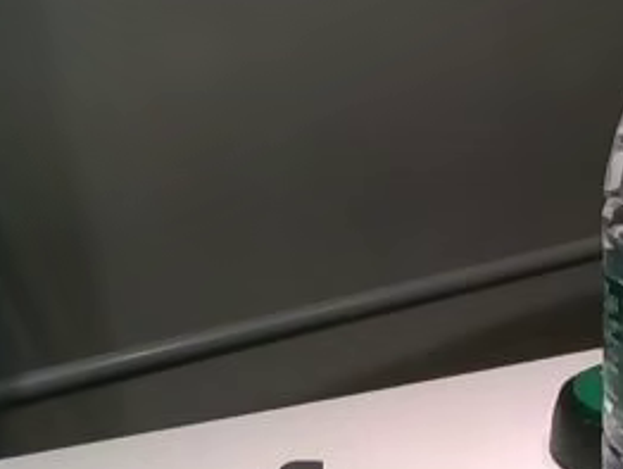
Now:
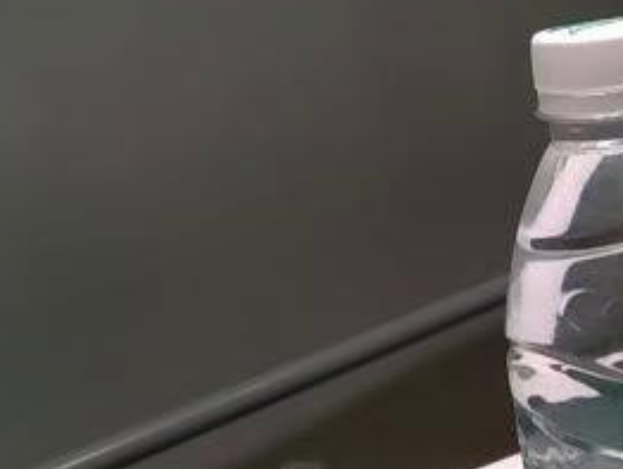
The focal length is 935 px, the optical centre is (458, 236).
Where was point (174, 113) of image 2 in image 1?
[328, 60]
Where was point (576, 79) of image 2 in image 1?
out of view
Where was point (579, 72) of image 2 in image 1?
out of view
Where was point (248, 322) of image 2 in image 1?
[364, 249]
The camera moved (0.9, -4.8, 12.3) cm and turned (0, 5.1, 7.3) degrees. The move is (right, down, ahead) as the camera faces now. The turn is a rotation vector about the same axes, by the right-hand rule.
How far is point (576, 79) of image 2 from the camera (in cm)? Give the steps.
In image 1: out of view, so can't triangulate
Depth ≈ 21.6 cm
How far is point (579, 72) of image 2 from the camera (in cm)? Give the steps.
In image 1: out of view, so can't triangulate
Depth ≈ 21.5 cm
